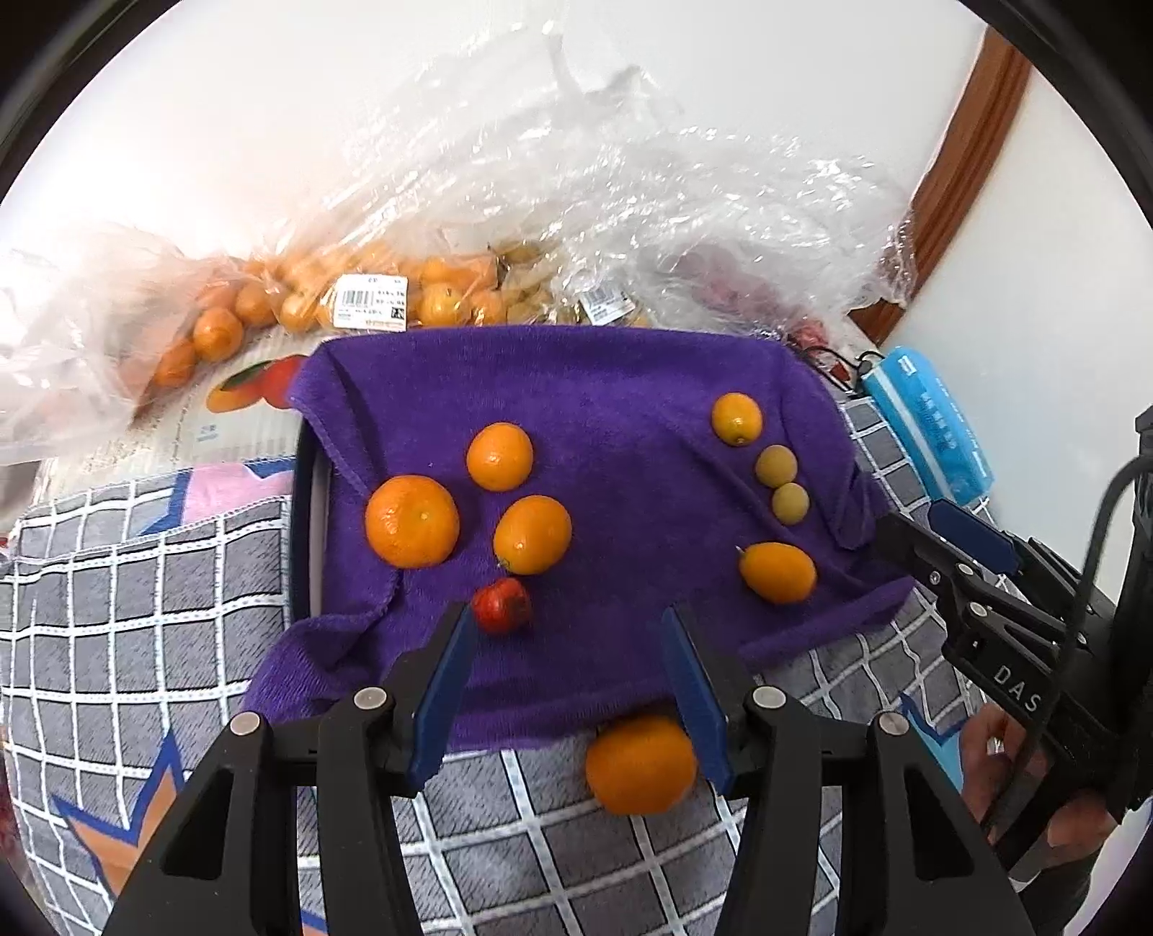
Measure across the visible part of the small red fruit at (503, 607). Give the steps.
Actual size ≈ 2.1 cm
Edge pixels: (490, 584), (515, 629)
Size in pixels = √((515 − 490)² + (629 − 584)²) = 51 px
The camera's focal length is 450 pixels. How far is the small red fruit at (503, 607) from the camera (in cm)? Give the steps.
Distance = focal length × actual size / size in pixels = 450 × 2.1 / 51 = 18.5 cm
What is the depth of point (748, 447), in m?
0.276
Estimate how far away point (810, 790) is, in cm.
5.0
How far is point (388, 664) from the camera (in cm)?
16.4
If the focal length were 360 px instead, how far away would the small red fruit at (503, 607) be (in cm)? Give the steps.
Distance = focal length × actual size / size in pixels = 360 × 2.1 / 51 = 14.8 cm
